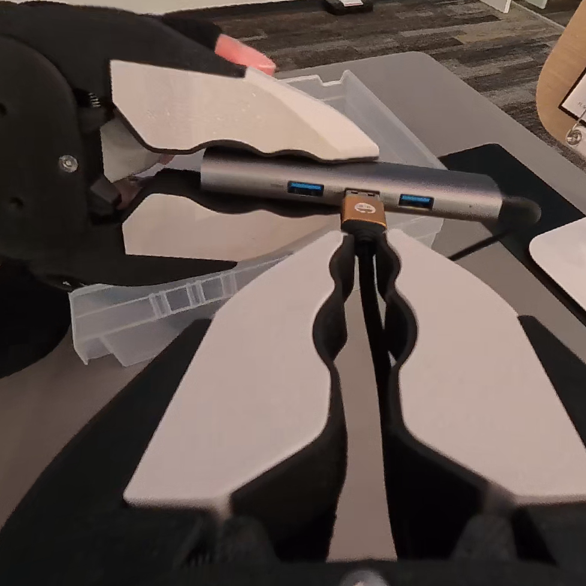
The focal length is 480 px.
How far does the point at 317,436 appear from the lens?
2.91 inches

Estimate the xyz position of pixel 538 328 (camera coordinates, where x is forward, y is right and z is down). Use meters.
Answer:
(0.087, 0.048, 0.007)

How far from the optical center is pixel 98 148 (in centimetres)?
18.0

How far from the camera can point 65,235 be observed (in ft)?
0.60

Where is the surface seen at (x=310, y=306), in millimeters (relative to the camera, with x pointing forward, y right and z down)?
(100, 5, 2)

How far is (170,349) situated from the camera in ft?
0.31

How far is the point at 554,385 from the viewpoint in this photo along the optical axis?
75 mm

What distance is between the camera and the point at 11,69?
15.5 cm

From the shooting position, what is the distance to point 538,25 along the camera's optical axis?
8.980 ft

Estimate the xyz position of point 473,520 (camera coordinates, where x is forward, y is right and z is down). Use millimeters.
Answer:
(60, 23, 29)

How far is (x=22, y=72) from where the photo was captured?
0.510ft

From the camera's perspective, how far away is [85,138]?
16.9 cm
